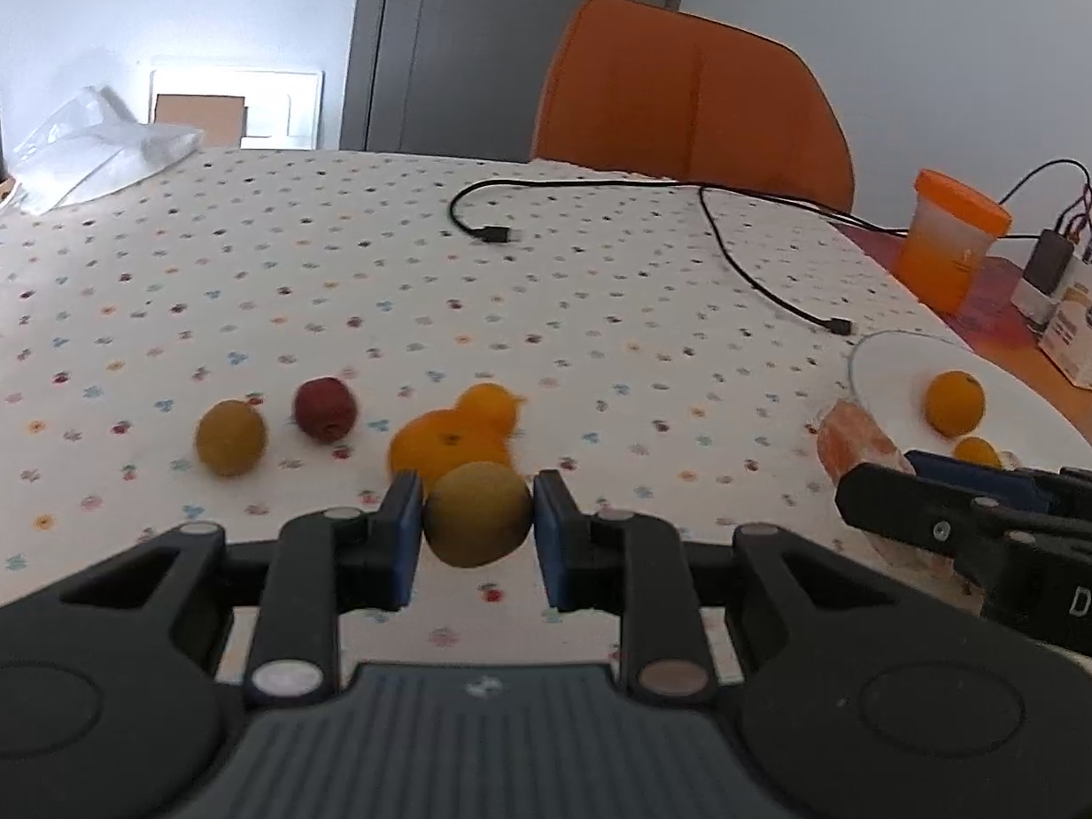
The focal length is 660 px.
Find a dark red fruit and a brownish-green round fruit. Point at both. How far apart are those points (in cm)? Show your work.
Dark red fruit: at (324, 407), depth ~ 23.6 cm
Brownish-green round fruit: at (231, 435), depth ~ 21.5 cm
Gap across the image ~ 3.0 cm
Depth gap = 23.6 - 21.5 = 2.1 cm
Distance = sqrt(gap across the image**2 + depth gap**2) = sqrt(3.0**2 + 2.1**2) = 3.7 cm
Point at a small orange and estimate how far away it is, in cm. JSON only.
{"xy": [955, 403], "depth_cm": 29.7}
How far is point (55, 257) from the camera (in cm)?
31.5
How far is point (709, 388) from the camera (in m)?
0.32
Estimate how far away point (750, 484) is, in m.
0.27
